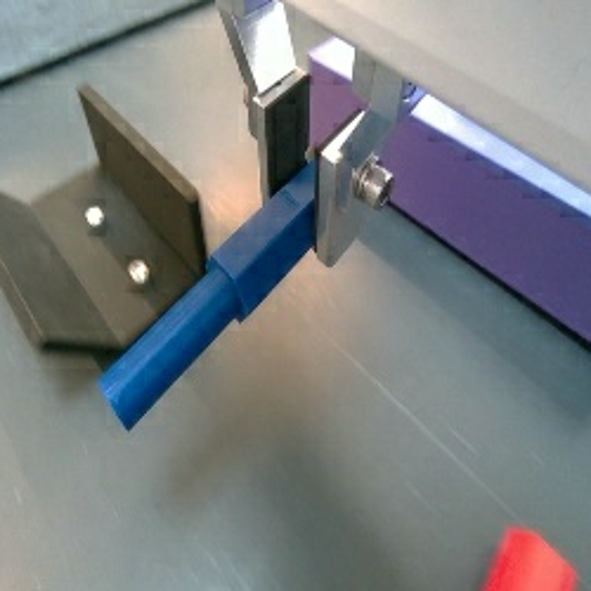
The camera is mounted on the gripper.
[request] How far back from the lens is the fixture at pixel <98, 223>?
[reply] 22.2 cm
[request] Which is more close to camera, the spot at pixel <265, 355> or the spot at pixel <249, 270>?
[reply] the spot at pixel <249, 270>
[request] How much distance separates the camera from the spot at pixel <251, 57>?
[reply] 12.4 cm
